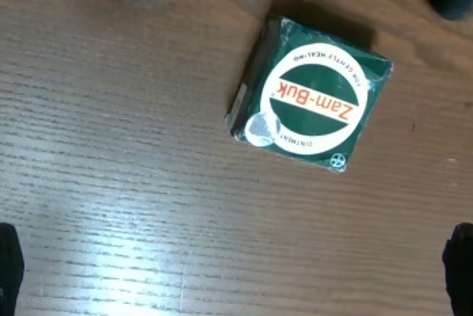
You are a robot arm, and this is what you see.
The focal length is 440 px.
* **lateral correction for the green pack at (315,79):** right
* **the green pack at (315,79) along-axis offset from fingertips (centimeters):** 12
